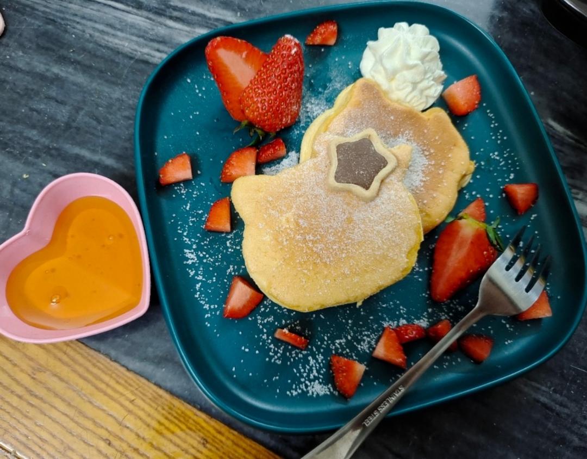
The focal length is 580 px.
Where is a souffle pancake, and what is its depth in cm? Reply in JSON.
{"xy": [330, 224], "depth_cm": 28.5}
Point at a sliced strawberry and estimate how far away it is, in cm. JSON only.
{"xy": [276, 88], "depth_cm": 29.9}
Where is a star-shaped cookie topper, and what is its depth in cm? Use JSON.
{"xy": [359, 164], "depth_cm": 28.3}
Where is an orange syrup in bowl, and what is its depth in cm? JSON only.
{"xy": [80, 269], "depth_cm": 30.3}
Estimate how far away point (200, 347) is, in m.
0.306
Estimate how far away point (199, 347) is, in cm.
30.6
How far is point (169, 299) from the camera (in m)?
0.300
